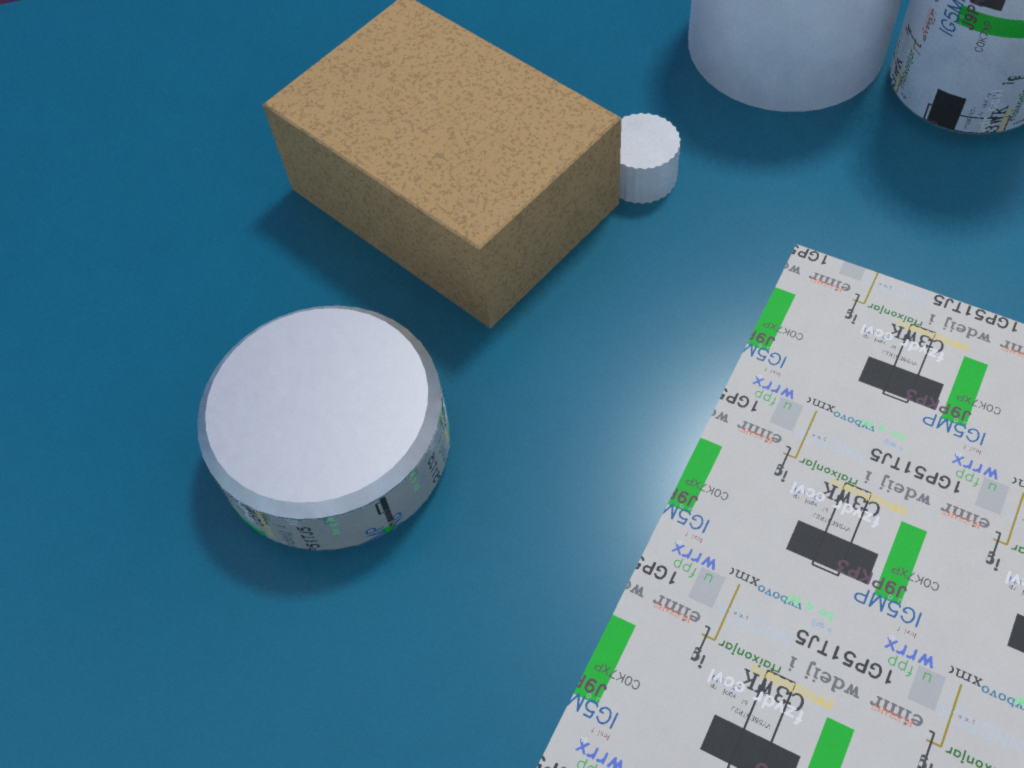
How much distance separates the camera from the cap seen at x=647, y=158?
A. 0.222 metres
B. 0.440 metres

B

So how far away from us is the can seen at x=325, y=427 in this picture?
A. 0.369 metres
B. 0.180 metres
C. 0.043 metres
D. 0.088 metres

A

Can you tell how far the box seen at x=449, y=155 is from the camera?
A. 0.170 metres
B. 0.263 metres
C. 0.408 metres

C

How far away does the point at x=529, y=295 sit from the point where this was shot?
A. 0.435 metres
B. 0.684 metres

A

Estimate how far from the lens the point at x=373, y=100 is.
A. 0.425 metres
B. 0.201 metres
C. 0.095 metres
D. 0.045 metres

A

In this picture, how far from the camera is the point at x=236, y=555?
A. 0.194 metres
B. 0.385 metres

B

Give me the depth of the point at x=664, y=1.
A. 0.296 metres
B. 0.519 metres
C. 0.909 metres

B

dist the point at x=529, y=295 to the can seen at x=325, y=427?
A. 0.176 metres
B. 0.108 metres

B

